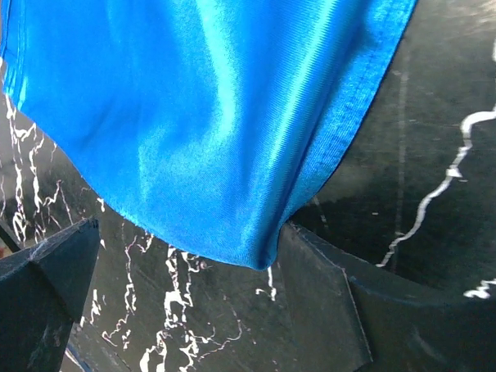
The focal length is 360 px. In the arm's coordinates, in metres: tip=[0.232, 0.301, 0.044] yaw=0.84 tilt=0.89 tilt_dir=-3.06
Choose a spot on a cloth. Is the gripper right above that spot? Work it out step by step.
Cloth: pixel (197, 87)
Going straight down, the gripper lands at: (213, 215)
Error right in the image ≈ -0.013 m
Error up in the image ≈ 0.057 m
Image right, in the arm's axes = (cos(yaw), sin(yaw)) = (cos(0.84), sin(0.84)) = (0.667, 0.745)
Image up, in the arm's axes = (-sin(yaw), cos(yaw)) = (-0.745, 0.667)
Move = error right × image right + error up × image up = -0.013 × (0.667, 0.745) + 0.057 × (-0.745, 0.667) = (-0.051, 0.028) m
Goal = tip + move = (0.232, 0.301) + (-0.051, 0.028) = (0.181, 0.329) m
Distance to move = √((-0.051)² + 0.028²) = 0.058 m
Lined up (within 0.02 m)? 0.058 ≥ 0.02, so no
